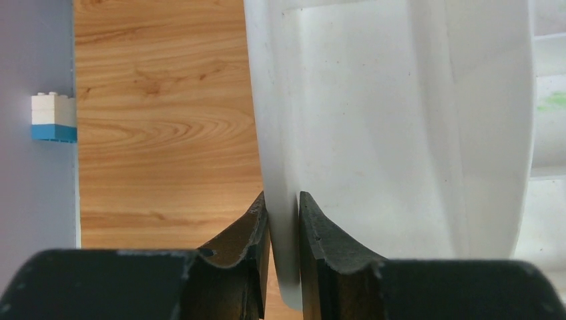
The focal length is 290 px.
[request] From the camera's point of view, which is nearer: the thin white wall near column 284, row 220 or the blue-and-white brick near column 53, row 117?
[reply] The closer one is the thin white wall.
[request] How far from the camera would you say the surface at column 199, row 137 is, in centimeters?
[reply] Estimated at 37.2 centimeters.
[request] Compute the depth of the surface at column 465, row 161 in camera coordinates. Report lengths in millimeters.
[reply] About 149 millimeters.
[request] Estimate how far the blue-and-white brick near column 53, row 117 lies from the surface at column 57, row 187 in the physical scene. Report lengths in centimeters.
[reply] Approximately 10.3 centimeters.
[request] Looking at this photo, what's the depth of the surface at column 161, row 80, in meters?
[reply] About 0.377 meters.
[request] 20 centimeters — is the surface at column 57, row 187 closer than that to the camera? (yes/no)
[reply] No.
